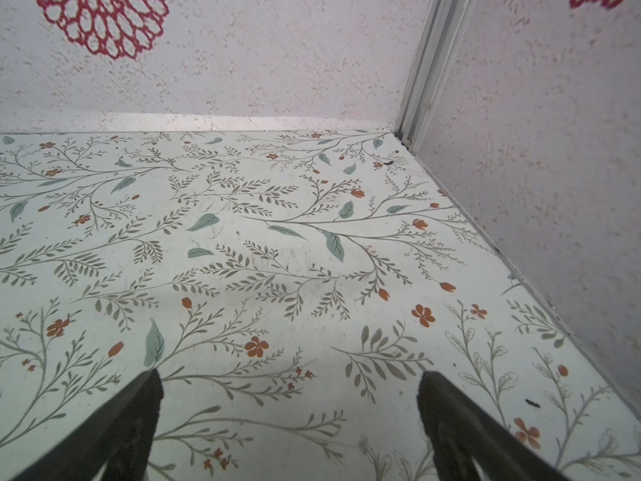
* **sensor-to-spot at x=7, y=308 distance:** 17 cm
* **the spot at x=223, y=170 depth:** 32 cm
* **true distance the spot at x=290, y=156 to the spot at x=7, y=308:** 30 cm
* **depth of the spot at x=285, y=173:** 33 cm
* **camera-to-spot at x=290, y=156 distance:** 36 cm
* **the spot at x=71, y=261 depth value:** 21 cm
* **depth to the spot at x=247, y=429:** 15 cm
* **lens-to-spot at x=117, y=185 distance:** 28 cm
